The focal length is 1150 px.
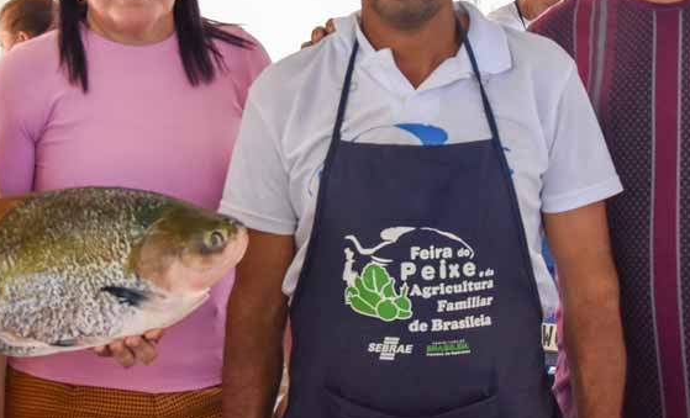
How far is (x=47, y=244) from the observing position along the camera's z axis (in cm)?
161

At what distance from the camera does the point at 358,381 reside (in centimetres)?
187

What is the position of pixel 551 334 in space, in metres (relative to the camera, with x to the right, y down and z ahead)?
(0.61, 0.37, 3.48)

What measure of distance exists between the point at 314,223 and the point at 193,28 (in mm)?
615

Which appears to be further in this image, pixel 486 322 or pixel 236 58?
pixel 236 58

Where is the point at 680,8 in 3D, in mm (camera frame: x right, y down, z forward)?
(647, -390, 2256)

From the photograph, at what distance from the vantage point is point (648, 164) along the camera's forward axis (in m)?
2.22

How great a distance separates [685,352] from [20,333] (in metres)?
1.27

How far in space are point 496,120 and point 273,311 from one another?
503mm

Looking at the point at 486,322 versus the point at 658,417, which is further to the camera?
the point at 658,417

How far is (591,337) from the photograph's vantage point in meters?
2.02

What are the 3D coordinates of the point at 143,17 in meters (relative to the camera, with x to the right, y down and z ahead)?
(-0.38, -0.36, 2.15)

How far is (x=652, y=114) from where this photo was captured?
2228 millimetres

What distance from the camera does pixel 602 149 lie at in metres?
1.98

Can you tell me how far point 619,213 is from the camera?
7.38 feet

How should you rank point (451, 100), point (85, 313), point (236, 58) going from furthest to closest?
point (236, 58)
point (451, 100)
point (85, 313)

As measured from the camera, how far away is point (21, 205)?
5.39ft

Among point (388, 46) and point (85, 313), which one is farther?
point (388, 46)

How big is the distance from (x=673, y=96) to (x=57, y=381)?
1.28 m

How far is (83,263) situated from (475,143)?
67 centimetres

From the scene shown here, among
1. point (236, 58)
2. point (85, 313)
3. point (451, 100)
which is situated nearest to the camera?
point (85, 313)

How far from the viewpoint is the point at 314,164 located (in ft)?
6.28

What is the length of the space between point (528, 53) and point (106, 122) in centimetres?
78
